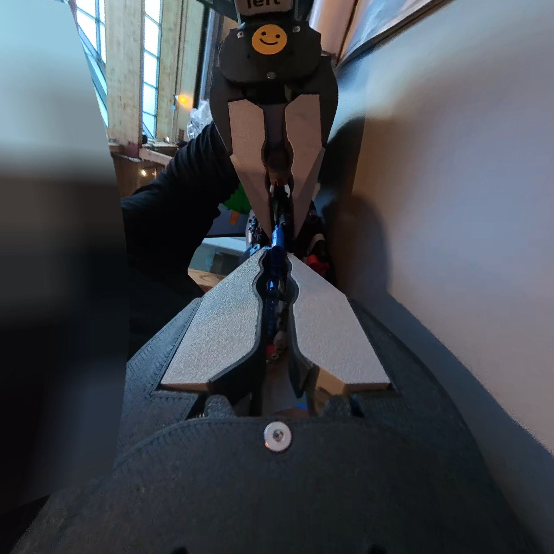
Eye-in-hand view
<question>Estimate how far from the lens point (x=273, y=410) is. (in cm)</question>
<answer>23.5cm</answer>
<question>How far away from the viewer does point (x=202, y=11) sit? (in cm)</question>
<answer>485.4cm</answer>
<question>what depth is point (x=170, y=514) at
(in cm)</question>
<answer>4.0cm</answer>
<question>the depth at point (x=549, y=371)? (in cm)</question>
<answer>5.7cm</answer>
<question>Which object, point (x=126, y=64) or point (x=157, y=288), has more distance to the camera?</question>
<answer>point (x=126, y=64)</answer>
